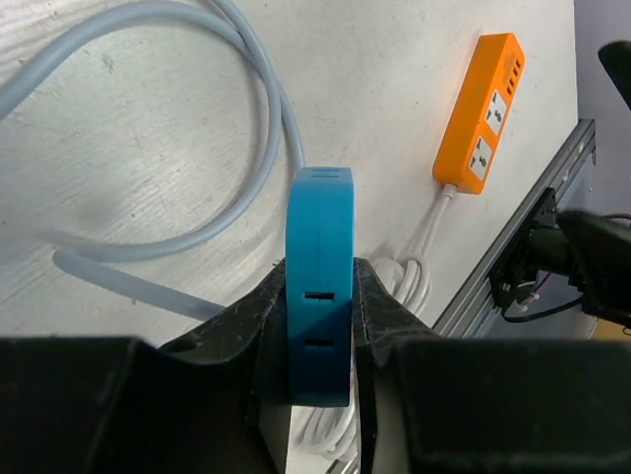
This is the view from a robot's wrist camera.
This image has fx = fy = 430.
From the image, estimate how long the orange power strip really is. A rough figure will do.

Approx. 16 centimeters

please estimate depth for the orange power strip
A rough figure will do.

Approx. 40 centimeters

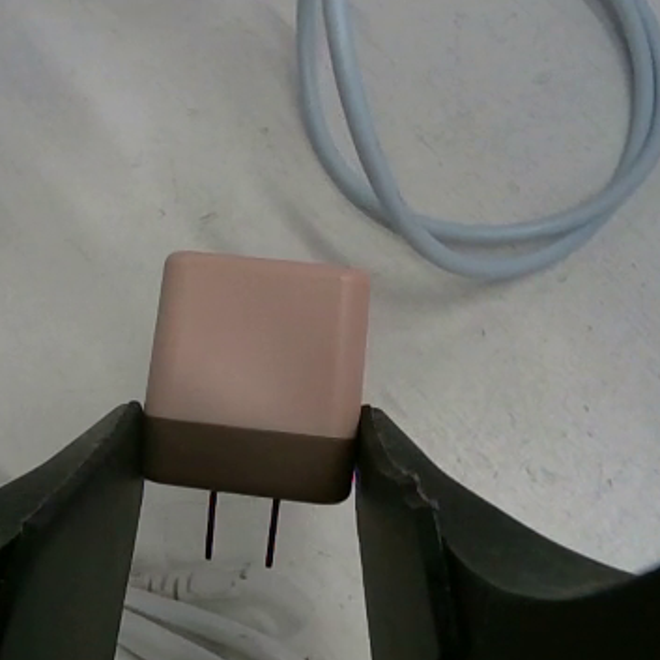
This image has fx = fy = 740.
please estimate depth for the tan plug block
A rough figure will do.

Approx. 13 centimeters

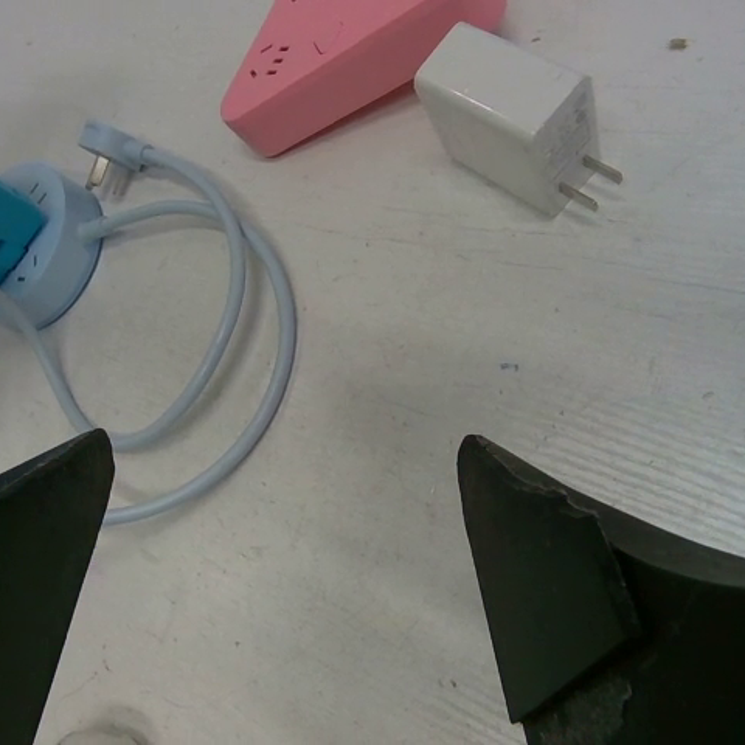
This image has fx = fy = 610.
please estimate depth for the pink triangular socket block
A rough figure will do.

Approx. 26 centimeters

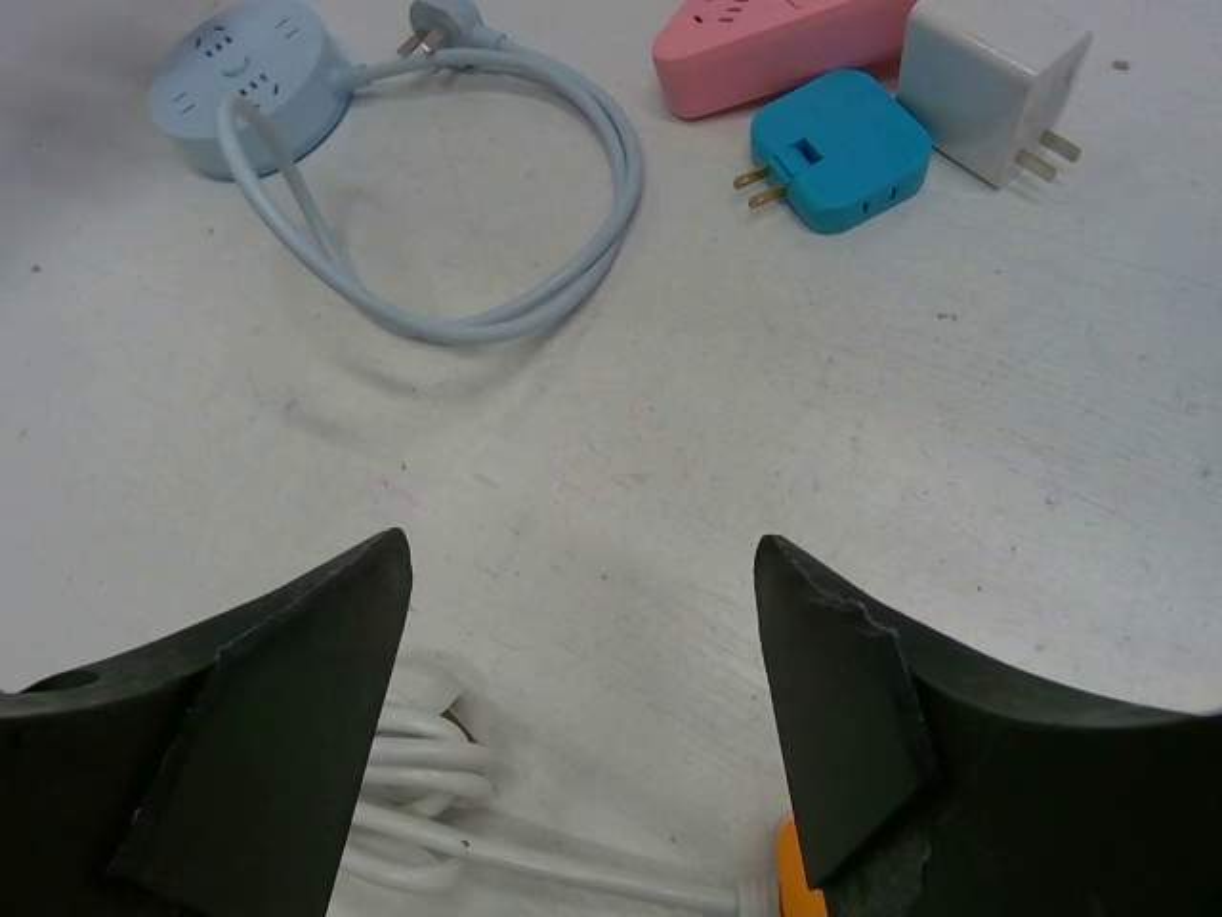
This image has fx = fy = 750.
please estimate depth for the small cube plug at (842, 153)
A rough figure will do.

Approx. 30 centimeters

